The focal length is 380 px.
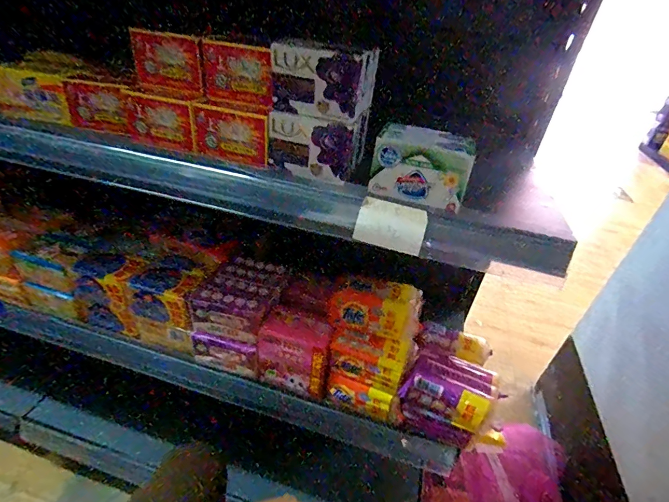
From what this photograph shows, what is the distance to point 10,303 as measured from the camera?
0.695 meters

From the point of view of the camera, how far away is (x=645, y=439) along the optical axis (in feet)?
2.448

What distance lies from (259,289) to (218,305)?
0.239 ft

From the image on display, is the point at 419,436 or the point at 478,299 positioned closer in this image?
the point at 419,436

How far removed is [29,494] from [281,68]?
109.0cm

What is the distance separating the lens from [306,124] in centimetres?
39.1

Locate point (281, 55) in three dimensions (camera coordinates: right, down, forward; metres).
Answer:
(-0.050, -0.186, 0.360)

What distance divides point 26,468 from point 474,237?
1121 millimetres

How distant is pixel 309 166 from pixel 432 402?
1.202 feet

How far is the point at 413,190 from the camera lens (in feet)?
1.280

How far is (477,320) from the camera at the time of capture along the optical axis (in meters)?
1.633

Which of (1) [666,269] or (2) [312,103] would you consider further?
(1) [666,269]

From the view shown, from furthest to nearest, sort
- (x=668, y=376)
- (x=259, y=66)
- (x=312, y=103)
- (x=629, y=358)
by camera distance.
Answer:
(x=629, y=358) → (x=668, y=376) → (x=259, y=66) → (x=312, y=103)

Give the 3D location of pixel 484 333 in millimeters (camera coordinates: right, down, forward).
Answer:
(624, 343, 1581)

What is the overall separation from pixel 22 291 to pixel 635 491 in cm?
120.1

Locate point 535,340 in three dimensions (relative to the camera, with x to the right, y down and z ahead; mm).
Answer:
(790, 354, 1490)

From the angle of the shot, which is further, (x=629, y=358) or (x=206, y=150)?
(x=629, y=358)

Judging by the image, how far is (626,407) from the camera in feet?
2.714

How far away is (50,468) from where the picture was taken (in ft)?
2.911

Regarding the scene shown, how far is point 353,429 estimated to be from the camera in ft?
1.996

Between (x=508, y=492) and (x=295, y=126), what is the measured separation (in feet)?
3.437

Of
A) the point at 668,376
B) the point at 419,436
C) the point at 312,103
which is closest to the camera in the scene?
the point at 312,103

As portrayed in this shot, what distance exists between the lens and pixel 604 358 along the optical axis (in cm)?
95.0
